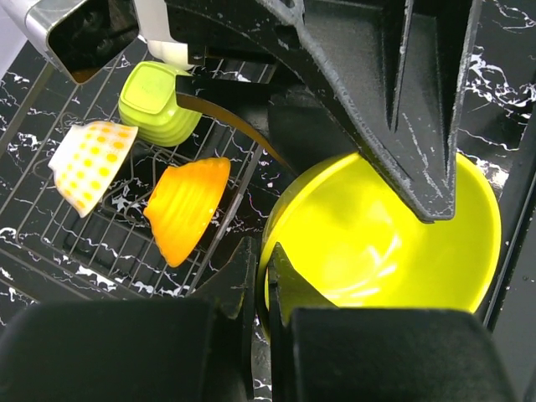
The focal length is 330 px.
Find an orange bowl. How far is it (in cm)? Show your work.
Location: (186, 210)
Edges: (160, 250), (205, 159)
Apparent size = √((205 − 160)² + (250 − 159)²) = 102 px
True size ≈ 10.1 cm
Depth = focal length × true size / apparent size = 330 × 10.1 / 102 = 32.7 cm
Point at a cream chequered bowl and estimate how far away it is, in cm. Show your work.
Location: (90, 163)
Edges: (64, 198), (110, 121)
Apparent size = √((110 − 64)² + (198 − 121)²) = 90 px
True size ≈ 9.5 cm
Depth = focal length × true size / apparent size = 330 × 9.5 / 90 = 34.8 cm
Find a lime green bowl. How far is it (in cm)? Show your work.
Location: (160, 102)
Edges: (123, 85), (197, 122)
Apparent size = √((197 − 123)² + (122 − 85)²) = 83 px
True size ≈ 9.5 cm
Depth = focal length × true size / apparent size = 330 × 9.5 / 83 = 37.8 cm
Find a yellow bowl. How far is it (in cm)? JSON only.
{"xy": [381, 252], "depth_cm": 18.2}
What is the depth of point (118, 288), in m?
0.406
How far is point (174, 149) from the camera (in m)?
0.436
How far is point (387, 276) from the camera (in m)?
0.180
